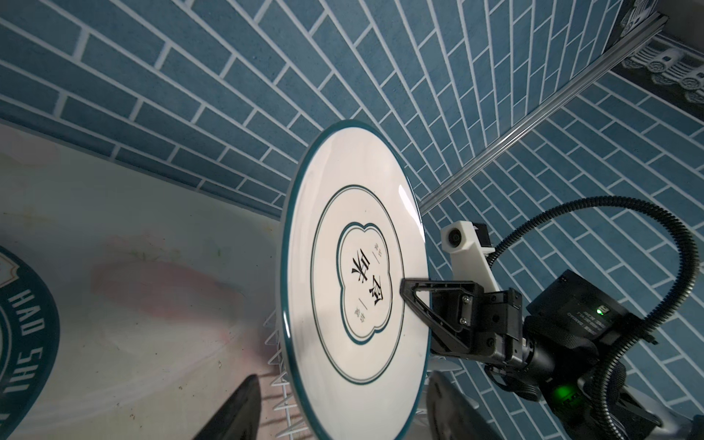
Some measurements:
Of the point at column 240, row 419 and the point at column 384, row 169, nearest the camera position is the point at column 240, row 419.
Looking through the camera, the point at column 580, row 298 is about 22.6 cm away.
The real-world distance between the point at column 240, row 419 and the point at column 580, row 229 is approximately 87.3 cm.
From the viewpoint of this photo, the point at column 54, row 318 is 19.8 cm away.
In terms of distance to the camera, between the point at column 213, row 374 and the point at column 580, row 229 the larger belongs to the point at column 580, row 229.
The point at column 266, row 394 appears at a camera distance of 32.7 cm.
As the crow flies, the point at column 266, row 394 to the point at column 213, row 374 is 7.6 cm.
